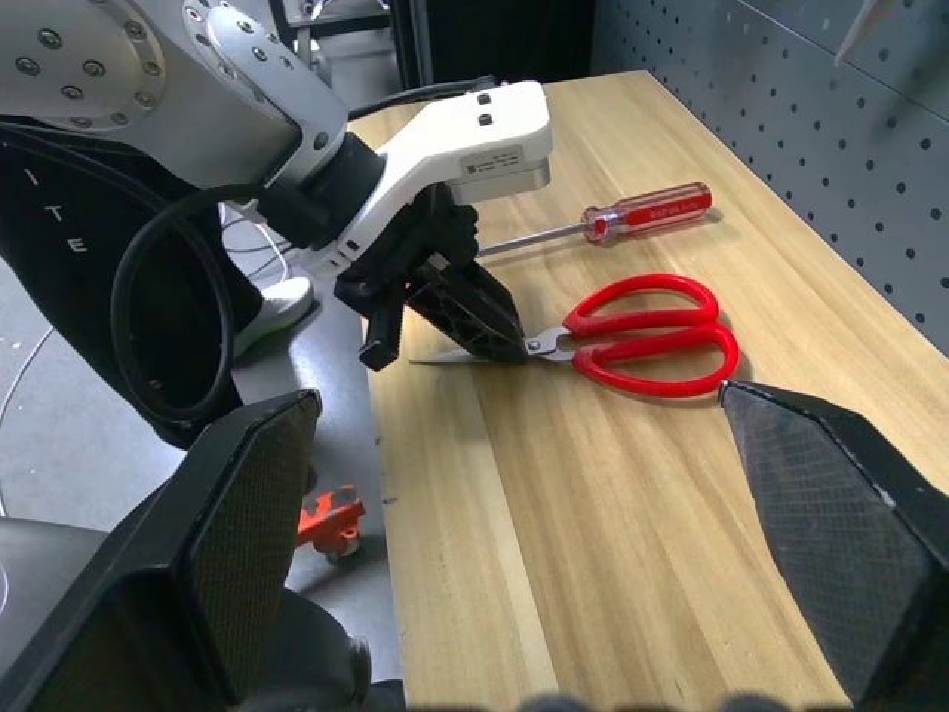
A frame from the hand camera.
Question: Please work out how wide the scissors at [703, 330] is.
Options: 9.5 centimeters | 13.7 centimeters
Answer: 9.5 centimeters

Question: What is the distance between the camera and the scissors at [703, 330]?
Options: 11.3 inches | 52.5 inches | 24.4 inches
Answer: 11.3 inches

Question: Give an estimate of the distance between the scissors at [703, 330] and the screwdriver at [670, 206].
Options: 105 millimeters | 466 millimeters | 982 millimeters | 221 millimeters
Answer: 105 millimeters

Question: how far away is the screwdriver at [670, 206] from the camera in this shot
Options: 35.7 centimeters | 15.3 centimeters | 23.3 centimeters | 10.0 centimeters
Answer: 35.7 centimeters

